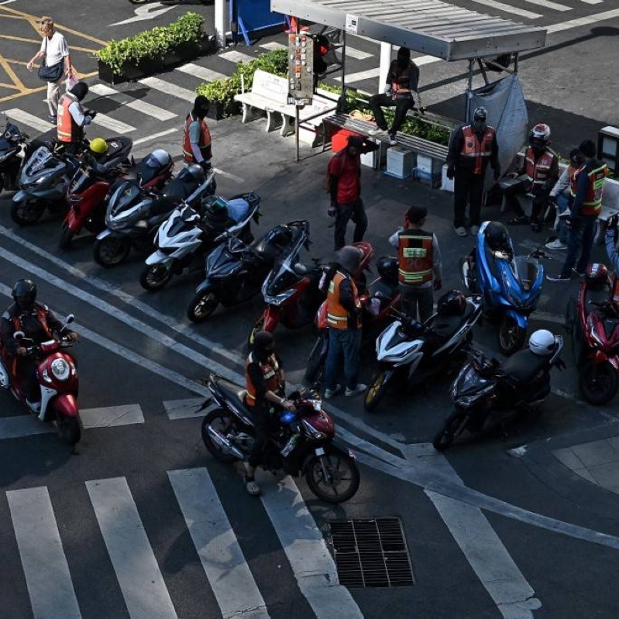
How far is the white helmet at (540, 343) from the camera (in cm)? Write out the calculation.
Edge pixels: (528, 341), (557, 341)
Physical size ≈ 29.4 cm
Apparent size = 557 - 528 = 29 px
Focal length ≈ 1210 px
Distance from the camera = focal length × physical size / apparent size = 1210 × 29.4 / 29 = 1226.7 cm
